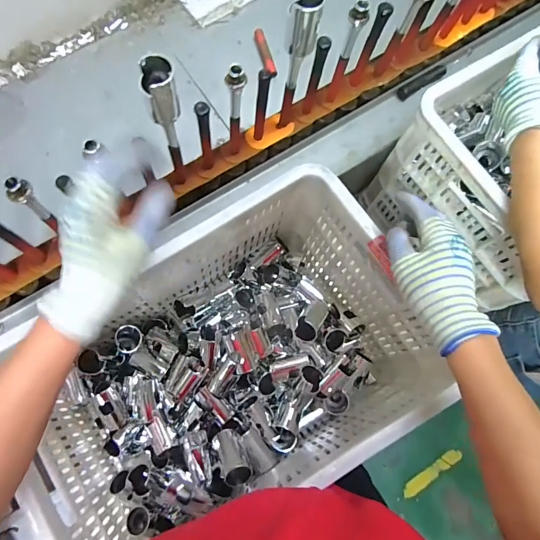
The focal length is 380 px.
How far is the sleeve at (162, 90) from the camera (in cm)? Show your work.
Edge pixels: (152, 54), (165, 124)
True size ≈ 8.3 cm
Size in pixels = √((165 - 152)² + (124 - 54)²) = 71 px
Distance = focal length · true size / size in pixels = 380 · 8.3 / 71 = 44.4 cm
